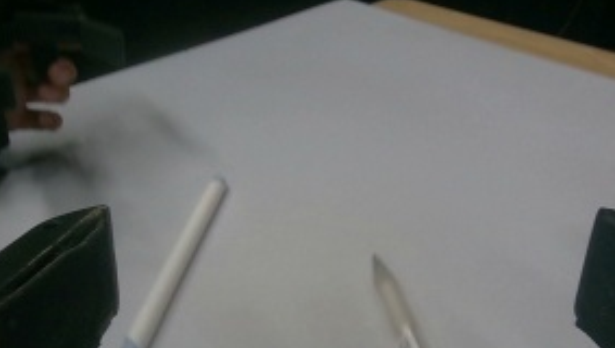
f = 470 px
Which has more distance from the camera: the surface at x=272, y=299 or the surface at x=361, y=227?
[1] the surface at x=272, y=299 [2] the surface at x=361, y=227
2
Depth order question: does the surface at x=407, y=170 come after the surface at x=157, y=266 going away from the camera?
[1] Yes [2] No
1
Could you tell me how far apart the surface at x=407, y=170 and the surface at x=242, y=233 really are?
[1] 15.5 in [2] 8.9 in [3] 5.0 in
3
